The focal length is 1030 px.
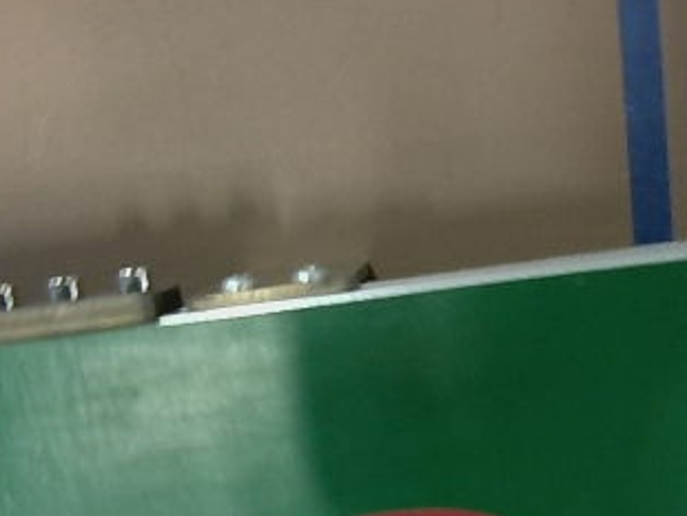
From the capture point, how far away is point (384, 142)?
269mm

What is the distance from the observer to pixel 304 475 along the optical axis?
0.21 metres

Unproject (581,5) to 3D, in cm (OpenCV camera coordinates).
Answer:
(5.9, -6.3, 26.3)

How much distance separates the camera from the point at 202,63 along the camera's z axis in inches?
10.70

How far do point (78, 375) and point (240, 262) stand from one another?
7.3 cm

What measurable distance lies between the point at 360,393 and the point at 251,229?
0.08m

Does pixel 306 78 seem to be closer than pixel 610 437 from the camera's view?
No

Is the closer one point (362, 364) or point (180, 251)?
point (362, 364)

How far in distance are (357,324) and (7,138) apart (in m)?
0.12

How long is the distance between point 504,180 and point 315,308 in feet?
0.27

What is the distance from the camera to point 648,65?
0.26 m

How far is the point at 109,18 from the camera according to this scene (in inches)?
10.75

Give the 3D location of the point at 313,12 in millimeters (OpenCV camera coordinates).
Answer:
(-7, -62, 269)

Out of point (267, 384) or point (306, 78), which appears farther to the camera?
point (306, 78)

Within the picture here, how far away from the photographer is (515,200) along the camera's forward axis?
26.7 cm

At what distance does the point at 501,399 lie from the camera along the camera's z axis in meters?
0.20

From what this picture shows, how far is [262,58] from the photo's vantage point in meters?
0.27

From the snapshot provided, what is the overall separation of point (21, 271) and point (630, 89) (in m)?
0.17

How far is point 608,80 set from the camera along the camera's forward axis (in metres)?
0.26

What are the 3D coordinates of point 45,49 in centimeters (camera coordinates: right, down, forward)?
(-7.7, -5.3, 27.5)

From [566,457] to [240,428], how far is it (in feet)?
0.22
